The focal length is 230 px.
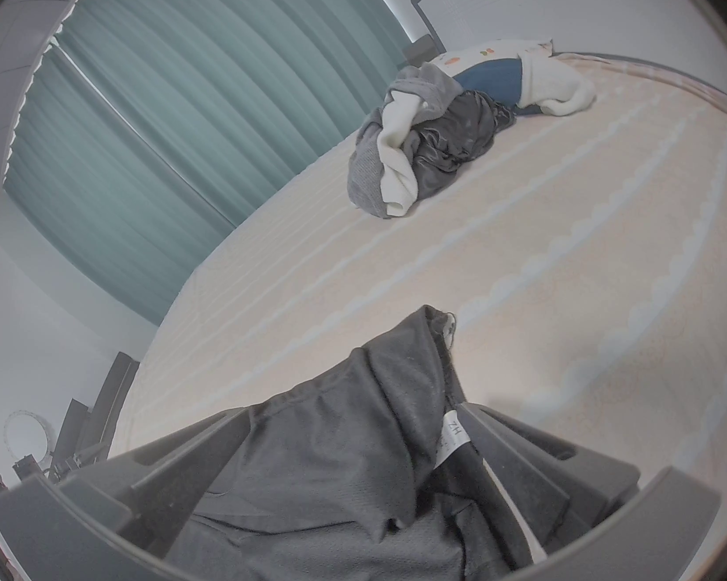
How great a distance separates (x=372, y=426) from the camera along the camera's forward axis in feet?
0.407

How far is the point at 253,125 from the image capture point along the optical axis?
113.9cm

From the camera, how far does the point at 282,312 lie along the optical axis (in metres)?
0.292

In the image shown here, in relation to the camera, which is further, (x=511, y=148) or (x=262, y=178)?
(x=262, y=178)

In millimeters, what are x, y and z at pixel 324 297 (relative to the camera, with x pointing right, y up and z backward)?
(-44, -8, -260)

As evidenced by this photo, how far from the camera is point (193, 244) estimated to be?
5.019 ft

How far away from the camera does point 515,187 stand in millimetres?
202

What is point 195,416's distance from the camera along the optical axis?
0.851ft

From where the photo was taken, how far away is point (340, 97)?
1.149 meters

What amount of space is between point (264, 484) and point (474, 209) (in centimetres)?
30.8

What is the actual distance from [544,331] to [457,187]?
203mm

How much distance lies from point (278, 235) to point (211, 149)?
1.264 meters

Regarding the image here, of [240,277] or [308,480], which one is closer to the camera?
[308,480]

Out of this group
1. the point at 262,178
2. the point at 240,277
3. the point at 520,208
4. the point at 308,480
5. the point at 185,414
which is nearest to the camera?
the point at 308,480

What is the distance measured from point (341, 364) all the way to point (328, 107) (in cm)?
156.1

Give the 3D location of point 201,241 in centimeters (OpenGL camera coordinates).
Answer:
(-127.5, 39.4, -153.3)

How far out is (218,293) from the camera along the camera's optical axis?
1.782 feet

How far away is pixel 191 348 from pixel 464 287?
548 mm

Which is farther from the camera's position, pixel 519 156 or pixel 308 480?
pixel 519 156

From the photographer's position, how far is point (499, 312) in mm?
143

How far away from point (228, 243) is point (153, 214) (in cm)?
102.0

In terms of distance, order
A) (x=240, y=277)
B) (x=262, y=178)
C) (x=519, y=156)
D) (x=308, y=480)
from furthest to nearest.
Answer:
(x=262, y=178), (x=240, y=277), (x=519, y=156), (x=308, y=480)

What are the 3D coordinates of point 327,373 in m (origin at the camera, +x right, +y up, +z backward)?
(-0.029, -0.069, -0.181)
